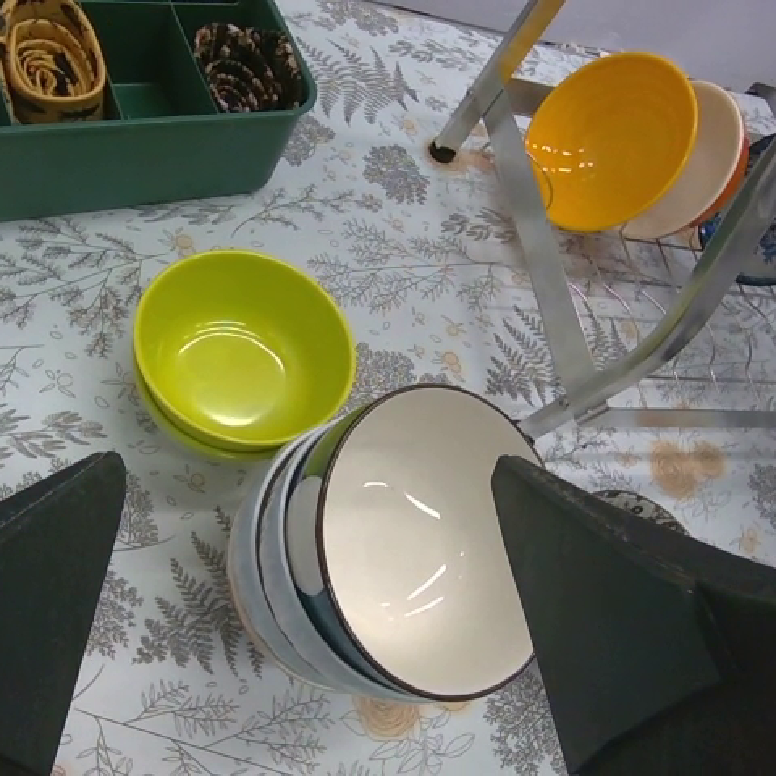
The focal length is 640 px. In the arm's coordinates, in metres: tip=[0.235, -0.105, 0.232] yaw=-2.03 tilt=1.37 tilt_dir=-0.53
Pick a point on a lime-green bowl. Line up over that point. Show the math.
Lime-green bowl: at (241, 343)
Going straight down, the gripper lands at: (171, 605)
Gap right in the image ≈ 0.018 m
Gap up in the image ≈ 0.137 m
Image right, in the arm's axes = (cos(yaw), sin(yaw)) = (cos(-2.03), sin(-2.03)) = (-0.443, -0.896)
Image up, in the arm's axes = (-sin(yaw), cos(yaw)) = (0.896, -0.443)
Move = gap right × image right + gap up × image up = 0.018 × (-0.443, -0.896) + 0.137 × (0.896, -0.443) = (0.115, -0.077) m
New position = tip + move = (0.235, -0.105) + (0.115, -0.077) = (0.350, -0.182) m
Distance to move = √(0.115² + (-0.077)²) = 0.138 m
Lined up already (within 0.02 m)? 0.138 ≥ 0.02, so no
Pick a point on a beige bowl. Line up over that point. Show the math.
Beige bowl: at (705, 177)
Going straight down, the gripper lands at: (171, 605)
Gap right in the image ≈ 0.322 m
Gap up in the image ≈ 0.287 m
Image right, in the arm's axes = (cos(yaw), sin(yaw)) = (cos(-2.03), sin(-2.03)) = (-0.443, -0.896)
Image up, in the arm's axes = (-sin(yaw), cos(yaw)) = (0.896, -0.443)
Move = gap right × image right + gap up × image up = 0.322 × (-0.443, -0.896) + 0.287 × (0.896, -0.443) = (0.115, -0.416) m
New position = tip + move = (0.235, -0.105) + (0.115, -0.416) = (0.350, -0.521) m
Distance to move = √(0.115² + (-0.416)²) = 0.432 m
Lined up already (within 0.02 m)? 0.432 ≥ 0.02, so no
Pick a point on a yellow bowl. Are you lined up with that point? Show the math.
Yellow bowl: at (611, 136)
Going straight down, the gripper lands at: (171, 605)
Gap right in the image ≈ 0.267 m
Gap up in the image ≈ 0.328 m
Image right, in the arm's axes = (cos(yaw), sin(yaw)) = (cos(-2.03), sin(-2.03)) = (-0.443, -0.896)
Image up, in the arm's axes = (-sin(yaw), cos(yaw)) = (0.896, -0.443)
Move = gap right × image right + gap up × image up = 0.267 × (-0.443, -0.896) + 0.328 × (0.896, -0.443) = (0.176, -0.385) m
New position = tip + move = (0.235, -0.105) + (0.176, -0.385) = (0.411, -0.490) m
Distance to move = √(0.176² + (-0.385)²) = 0.423 m
Lined up (within 0.02 m)? 0.423 ≥ 0.02, so no
